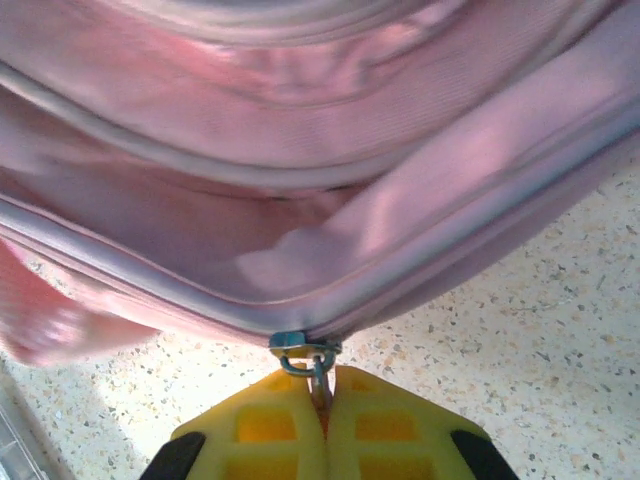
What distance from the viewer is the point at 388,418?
71 millimetres

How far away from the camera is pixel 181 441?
61 millimetres

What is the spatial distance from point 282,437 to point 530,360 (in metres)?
0.116

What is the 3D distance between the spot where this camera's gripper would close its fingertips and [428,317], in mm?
78

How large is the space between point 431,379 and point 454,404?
13 millimetres

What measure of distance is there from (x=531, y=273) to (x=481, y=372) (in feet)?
0.141

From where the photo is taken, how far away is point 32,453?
0.667 ft

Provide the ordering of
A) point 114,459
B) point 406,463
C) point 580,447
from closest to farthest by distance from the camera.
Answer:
point 406,463 → point 580,447 → point 114,459

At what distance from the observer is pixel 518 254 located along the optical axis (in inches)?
5.95

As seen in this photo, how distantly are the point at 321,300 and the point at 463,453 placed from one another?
35mm

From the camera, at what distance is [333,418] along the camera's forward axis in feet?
0.218

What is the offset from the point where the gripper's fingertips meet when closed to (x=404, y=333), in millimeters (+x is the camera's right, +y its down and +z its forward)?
(33, 2, 68)

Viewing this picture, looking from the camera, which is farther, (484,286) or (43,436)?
(43,436)

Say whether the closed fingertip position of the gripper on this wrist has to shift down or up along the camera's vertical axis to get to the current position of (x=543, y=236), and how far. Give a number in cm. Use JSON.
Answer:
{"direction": "up", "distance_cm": 3.7}

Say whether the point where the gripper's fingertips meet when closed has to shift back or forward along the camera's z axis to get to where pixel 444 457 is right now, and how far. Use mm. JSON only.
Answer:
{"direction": "back", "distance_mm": 37}

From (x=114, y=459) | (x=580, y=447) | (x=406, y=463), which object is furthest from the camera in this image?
(x=114, y=459)

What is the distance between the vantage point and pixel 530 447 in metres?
0.146

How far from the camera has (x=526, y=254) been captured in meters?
0.151

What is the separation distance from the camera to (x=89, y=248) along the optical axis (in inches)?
3.34

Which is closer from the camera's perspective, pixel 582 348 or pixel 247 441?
pixel 247 441

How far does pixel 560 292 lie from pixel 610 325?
2.0 cm

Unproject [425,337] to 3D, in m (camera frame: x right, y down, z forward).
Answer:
(0.042, 0.038, 0.158)

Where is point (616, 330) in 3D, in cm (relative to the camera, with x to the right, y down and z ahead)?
(10.7, 3.1, 14.1)

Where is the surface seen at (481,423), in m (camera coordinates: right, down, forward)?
(0.062, 0.070, 0.151)

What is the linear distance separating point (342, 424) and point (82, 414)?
0.640 feet

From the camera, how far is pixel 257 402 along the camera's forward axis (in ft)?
0.239
